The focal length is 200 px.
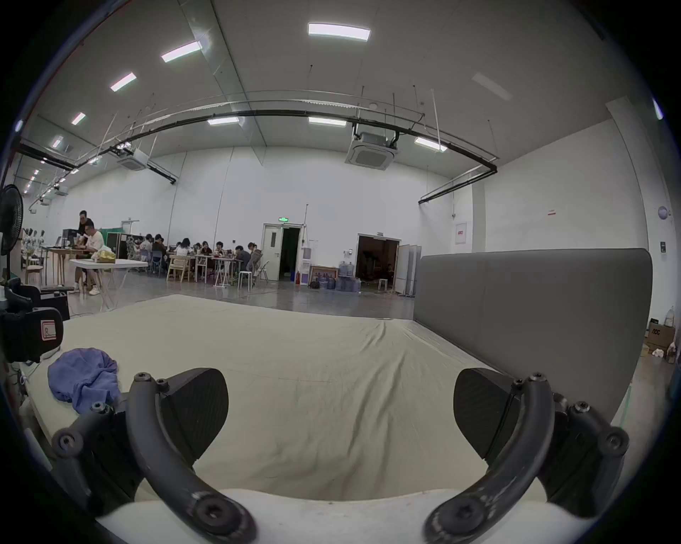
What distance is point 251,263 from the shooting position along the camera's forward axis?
5049 millimetres

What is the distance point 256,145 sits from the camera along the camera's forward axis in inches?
225.69

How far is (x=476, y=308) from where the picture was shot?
817mm

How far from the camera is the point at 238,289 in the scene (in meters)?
4.76

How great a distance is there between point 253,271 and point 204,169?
5.46 meters

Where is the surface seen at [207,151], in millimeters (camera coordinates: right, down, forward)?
(-5635, -5136, 6333)

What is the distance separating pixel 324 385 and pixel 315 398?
3.04 inches

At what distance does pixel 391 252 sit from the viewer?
26.476 ft

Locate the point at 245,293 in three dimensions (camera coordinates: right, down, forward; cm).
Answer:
(-223.1, 50.3, 442.0)

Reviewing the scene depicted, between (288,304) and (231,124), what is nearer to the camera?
(288,304)

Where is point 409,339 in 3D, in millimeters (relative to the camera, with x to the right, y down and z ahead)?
(383, 373, 1031)

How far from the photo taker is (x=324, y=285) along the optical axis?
6.68 meters

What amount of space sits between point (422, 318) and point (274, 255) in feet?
21.64

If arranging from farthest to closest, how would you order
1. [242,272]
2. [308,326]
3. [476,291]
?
[242,272], [308,326], [476,291]

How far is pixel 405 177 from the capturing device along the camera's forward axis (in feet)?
24.46

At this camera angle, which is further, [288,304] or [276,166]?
[276,166]

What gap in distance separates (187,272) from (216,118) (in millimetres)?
4183

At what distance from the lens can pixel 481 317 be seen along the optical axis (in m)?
0.77

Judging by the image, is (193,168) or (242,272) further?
(193,168)

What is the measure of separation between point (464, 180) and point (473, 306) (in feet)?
27.06

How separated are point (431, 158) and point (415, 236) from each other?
10.536ft

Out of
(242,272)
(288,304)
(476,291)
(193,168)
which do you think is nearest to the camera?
(476,291)

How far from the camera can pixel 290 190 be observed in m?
6.96
